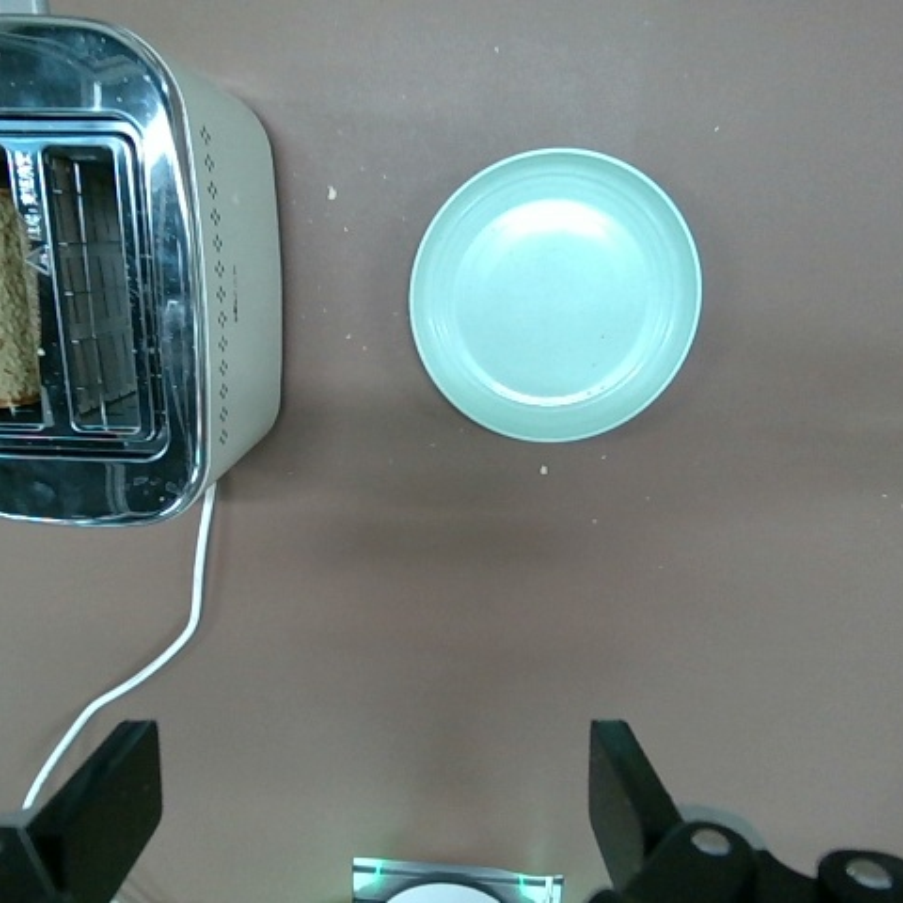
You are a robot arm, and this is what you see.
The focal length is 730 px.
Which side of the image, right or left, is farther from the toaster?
Right.
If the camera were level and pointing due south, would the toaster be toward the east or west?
East.
